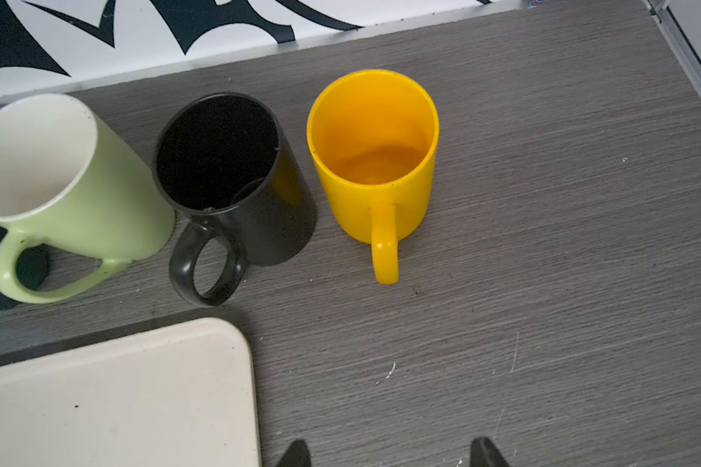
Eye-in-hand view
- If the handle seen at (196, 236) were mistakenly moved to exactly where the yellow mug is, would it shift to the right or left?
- Right.
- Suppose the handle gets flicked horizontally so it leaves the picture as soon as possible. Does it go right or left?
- Left.
